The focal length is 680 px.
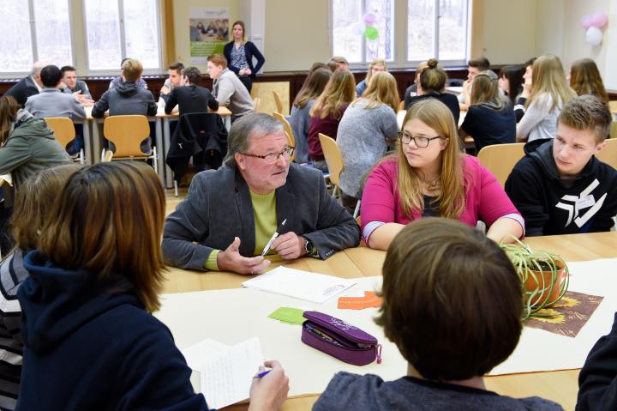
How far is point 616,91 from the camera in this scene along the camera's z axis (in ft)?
30.8

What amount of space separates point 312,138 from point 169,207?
168 cm

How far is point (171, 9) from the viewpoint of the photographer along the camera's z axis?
10609 mm

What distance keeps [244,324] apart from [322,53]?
32.4ft

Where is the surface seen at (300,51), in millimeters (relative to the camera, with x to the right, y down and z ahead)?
(-135, -2561, 11328)

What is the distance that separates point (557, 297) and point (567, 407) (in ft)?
1.88

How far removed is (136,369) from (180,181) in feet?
22.0

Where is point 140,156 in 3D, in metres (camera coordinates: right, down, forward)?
(-1.77, -0.51, 7.18)

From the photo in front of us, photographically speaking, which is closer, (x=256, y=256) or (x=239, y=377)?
(x=239, y=377)

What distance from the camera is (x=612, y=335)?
133cm

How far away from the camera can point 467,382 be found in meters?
1.05

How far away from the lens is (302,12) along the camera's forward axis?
11195 millimetres

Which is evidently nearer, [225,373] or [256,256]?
[225,373]

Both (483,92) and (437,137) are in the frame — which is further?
(483,92)

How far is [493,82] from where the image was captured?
5422mm

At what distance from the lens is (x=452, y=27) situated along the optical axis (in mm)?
11867

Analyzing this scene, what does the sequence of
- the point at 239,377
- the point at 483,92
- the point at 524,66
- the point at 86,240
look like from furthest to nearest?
the point at 524,66 → the point at 483,92 → the point at 239,377 → the point at 86,240

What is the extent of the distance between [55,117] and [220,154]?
169 cm

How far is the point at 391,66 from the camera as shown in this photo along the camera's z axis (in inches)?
461

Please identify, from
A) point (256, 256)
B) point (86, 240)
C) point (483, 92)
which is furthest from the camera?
point (483, 92)

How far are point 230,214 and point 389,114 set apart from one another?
9.10 feet

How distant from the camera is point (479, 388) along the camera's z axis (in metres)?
1.05

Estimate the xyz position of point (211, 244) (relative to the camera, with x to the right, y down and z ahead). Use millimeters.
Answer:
(-376, 152, 2635)
